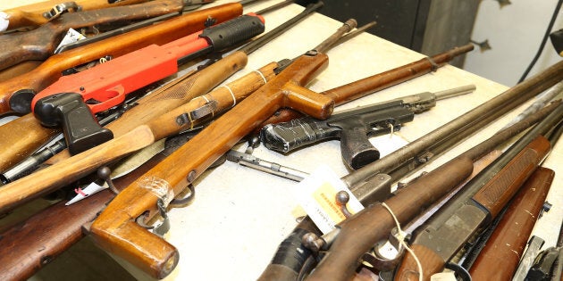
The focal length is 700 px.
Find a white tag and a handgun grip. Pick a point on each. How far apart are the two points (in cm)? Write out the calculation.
White tag: pixel (323, 198), depth ≈ 120.2 cm
Handgun grip: pixel (72, 120), depth ≈ 131.2 cm
Gap in the image plane ≈ 48.1 cm
Depth gap = 131.2 − 120.2 = 11.0 cm
Straight-line distance = √(gap in the image plane² + depth gap²) = √(48.1² + 11.0²) = 49.3 cm
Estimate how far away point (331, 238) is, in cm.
108.8
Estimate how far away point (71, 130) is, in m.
1.29
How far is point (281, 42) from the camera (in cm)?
185.0
